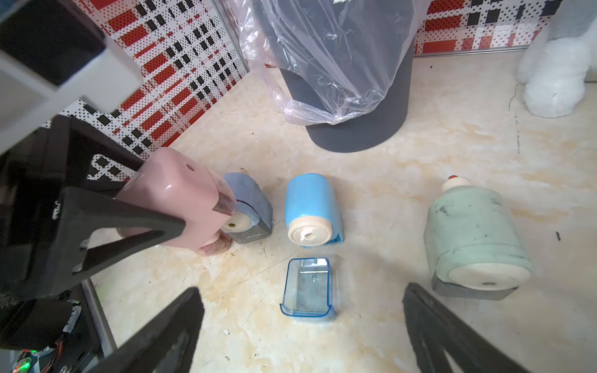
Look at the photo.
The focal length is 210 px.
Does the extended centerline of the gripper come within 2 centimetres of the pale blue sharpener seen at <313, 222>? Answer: No.
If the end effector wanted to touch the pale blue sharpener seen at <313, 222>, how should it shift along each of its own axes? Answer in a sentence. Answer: Move 1.2 centimetres to the right, 4.4 centimetres down and 11.7 centimetres forward.
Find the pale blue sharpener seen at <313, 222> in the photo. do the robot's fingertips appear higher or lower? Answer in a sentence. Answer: In the photo, the robot's fingertips appear lower than the pale blue sharpener seen at <313, 222>.
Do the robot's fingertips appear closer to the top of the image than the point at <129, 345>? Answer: Yes.
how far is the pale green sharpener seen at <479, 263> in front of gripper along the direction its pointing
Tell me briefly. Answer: Around 4.5 centimetres to go.
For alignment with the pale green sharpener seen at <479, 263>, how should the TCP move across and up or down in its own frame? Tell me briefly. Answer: Shift 12.4 centimetres to the right and 2.4 centimetres down.
